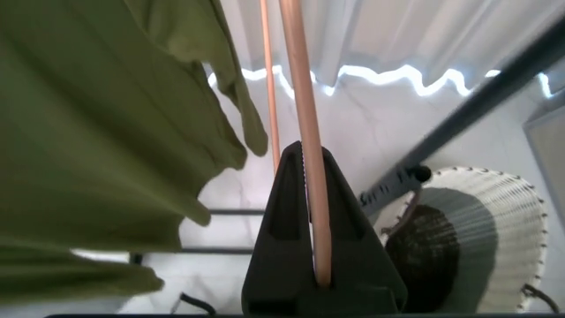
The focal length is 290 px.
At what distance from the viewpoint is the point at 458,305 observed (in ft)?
2.516

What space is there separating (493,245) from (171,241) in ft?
2.752

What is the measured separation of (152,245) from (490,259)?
848mm

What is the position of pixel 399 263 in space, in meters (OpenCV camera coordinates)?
(0.414, 0.373, 0.989)

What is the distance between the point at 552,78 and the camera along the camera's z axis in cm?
124.4

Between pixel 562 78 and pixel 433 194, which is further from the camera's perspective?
pixel 562 78

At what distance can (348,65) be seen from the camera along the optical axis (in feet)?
4.117

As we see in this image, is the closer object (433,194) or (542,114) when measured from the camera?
(433,194)

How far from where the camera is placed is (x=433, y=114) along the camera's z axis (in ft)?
4.030

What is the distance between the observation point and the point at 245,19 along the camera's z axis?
40.14 inches

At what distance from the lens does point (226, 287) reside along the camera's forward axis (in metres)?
1.021

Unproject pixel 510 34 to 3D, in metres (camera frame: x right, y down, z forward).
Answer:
(0.824, -0.442, 1.010)

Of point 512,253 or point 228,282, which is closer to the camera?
point 512,253

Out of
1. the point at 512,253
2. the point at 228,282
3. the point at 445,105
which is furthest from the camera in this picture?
the point at 445,105

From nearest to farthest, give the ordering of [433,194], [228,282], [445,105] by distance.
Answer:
1. [433,194]
2. [228,282]
3. [445,105]

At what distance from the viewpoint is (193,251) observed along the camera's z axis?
1.057 metres

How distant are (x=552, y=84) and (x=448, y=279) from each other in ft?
3.411

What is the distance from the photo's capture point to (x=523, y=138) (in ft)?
3.943

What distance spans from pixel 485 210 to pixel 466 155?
43.3 centimetres

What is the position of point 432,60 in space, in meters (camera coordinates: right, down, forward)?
(0.638, -0.409, 1.196)

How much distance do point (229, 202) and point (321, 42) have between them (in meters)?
0.711

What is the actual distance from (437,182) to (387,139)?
0.461 m

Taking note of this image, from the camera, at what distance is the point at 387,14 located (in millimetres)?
965
